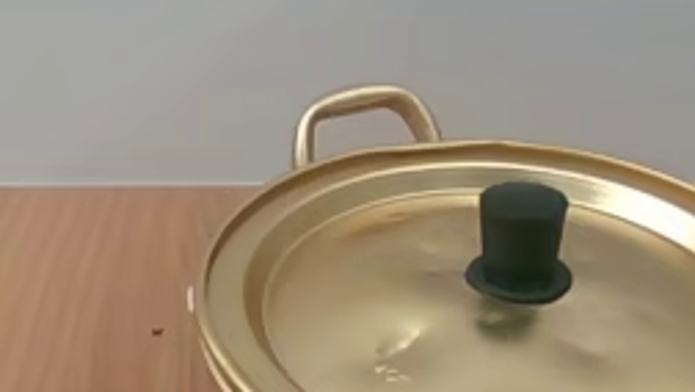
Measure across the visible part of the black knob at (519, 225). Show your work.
True size ≈ 3.1 cm
Edges: (519, 183), (519, 302)
Size in the image = 302 - 183 = 119 px
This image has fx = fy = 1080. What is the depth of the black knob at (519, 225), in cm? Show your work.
Distance from the camera = focal length * true size / size in the image = 1080 * 3.1 / 119 = 28.1 cm
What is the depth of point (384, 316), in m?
0.280
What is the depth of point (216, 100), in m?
0.476
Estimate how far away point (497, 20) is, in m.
0.460
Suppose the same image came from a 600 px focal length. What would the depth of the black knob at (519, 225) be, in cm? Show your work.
Distance from the camera = focal length * true size / size in the image = 600 * 3.1 / 119 = 15.6 cm
